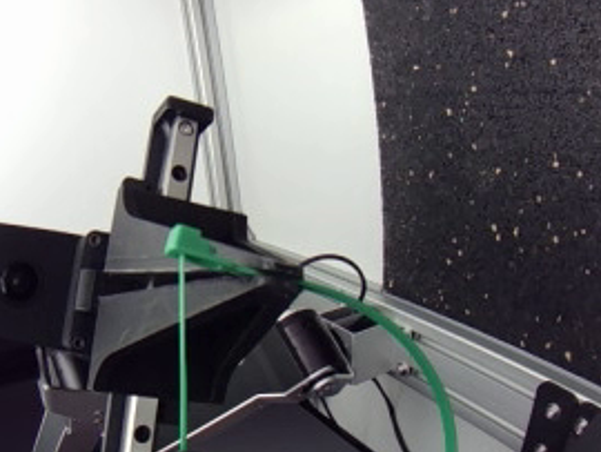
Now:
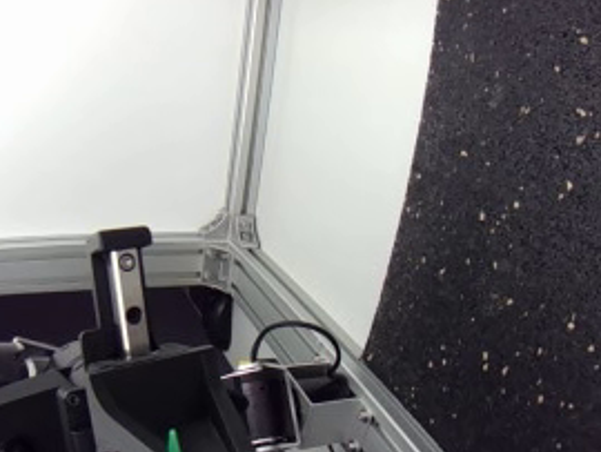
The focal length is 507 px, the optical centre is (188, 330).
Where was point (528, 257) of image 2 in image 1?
[499, 126]
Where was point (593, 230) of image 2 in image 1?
[542, 79]
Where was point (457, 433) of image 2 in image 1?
[494, 310]
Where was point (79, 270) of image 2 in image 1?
hidden
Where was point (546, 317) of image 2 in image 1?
[533, 167]
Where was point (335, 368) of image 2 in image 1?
[362, 300]
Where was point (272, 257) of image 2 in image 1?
[269, 241]
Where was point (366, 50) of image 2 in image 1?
[304, 20]
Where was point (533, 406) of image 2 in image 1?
[551, 249]
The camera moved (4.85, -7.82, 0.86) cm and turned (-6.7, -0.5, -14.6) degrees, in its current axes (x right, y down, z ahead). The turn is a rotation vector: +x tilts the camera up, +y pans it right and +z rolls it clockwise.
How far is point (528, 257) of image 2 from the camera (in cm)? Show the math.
Match in image 1: (499, 126)
Lens distortion: too large to triangulate
Estimated depth ≈ 29.1 cm
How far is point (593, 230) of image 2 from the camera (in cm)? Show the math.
Match in image 1: (542, 79)
Lens distortion: too large to triangulate
Estimated depth ≈ 23.6 cm
